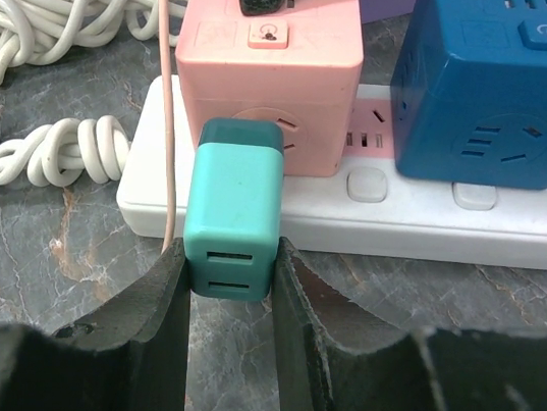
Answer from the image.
**Question:** With only rightward moves allowed in the camera's view, which of the blue cube at (529, 61) or the teal plug should be moved to close the gap between them? Return JSON.
**Answer:** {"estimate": "the teal plug"}

**Question:** Scanning this photo from bottom to top, which do you reach first, the teal plug or the blue cube at (529, 61)? Return JSON.
**Answer:** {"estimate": "the teal plug"}

**Question:** Is it untrue that the blue cube at (529, 61) is not right of the teal plug? Return JSON.
**Answer:** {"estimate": "yes"}

